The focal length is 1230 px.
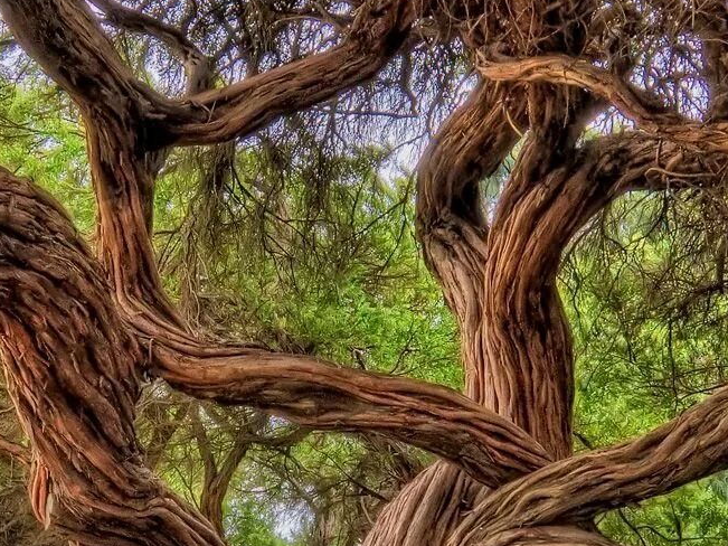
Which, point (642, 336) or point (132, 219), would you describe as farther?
point (642, 336)

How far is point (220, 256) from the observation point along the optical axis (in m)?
8.09

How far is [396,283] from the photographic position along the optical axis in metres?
9.82

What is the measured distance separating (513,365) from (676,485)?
1262mm

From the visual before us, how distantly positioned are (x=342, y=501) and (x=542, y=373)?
16.7ft

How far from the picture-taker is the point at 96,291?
436cm

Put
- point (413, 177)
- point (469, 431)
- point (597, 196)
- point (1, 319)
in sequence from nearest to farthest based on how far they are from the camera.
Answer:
point (1, 319) → point (469, 431) → point (597, 196) → point (413, 177)

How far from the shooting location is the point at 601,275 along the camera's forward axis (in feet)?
26.5

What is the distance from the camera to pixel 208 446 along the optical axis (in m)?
9.84

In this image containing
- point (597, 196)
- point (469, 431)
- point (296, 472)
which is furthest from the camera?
point (296, 472)

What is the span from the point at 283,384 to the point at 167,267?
11.7 feet

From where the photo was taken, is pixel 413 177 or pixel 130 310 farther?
pixel 413 177

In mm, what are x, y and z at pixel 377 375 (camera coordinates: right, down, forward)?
(56, 428, 5074)

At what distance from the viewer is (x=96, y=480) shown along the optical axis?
15.5 ft

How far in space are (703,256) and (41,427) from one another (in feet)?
13.6

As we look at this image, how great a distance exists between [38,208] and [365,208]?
203 inches

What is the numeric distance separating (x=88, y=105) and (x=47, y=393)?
174 centimetres

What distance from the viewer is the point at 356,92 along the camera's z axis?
7.08 metres

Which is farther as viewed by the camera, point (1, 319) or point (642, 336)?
point (642, 336)

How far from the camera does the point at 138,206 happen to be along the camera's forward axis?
5.76 meters

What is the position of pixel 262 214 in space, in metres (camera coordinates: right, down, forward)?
(-0.62, -0.34, 7.60)

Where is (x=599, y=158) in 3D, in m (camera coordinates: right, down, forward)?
(1.15, -0.55, 6.06)

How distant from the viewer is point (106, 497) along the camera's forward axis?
4811mm
